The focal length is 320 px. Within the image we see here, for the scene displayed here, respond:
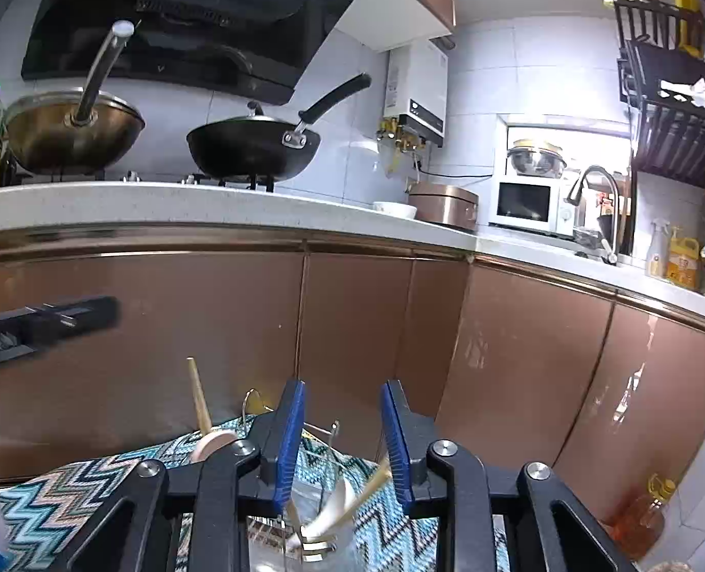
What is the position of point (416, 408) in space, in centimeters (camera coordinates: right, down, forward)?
(19.1, 36.1, 86.9)

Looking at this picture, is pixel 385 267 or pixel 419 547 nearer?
pixel 419 547

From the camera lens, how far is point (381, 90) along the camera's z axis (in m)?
1.25

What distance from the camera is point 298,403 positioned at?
10.3 cm

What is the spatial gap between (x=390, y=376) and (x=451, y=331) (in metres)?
0.29

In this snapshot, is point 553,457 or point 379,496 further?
point 553,457

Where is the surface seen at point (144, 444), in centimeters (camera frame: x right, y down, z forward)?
(-29.5, 22.0, 33.2)

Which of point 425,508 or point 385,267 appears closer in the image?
point 425,508

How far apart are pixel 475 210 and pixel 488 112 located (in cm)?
57.2

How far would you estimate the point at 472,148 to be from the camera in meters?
1.40

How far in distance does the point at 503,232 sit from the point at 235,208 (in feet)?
4.21

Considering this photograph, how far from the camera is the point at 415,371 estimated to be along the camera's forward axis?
0.80m

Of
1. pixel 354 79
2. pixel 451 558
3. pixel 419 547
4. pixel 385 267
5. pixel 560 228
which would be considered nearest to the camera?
pixel 451 558

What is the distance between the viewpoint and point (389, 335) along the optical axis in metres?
0.68

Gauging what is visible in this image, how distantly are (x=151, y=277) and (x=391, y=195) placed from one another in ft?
4.15

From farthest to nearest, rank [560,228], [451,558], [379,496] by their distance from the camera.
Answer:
[560,228], [379,496], [451,558]

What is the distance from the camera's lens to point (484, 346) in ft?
2.88

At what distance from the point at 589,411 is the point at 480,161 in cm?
121.6

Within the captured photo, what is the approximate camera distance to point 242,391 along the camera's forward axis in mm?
443

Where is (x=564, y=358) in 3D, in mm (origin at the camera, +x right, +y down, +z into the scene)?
(576, 184, 696)

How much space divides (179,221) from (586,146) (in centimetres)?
155.0

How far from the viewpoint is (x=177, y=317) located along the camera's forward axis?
0.35 meters

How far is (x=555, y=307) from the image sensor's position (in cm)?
72.0
